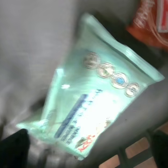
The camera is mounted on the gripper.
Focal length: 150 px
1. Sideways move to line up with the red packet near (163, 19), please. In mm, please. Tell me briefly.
Approximately 60 millimeters to the right.
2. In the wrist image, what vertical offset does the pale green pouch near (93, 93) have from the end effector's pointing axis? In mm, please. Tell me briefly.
Shift 6 millimeters up to line up.
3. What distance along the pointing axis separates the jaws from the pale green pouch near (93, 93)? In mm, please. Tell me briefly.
Around 45 millimeters forward.
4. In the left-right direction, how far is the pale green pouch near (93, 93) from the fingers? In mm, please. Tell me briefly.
Looks like 4 millimeters to the right.
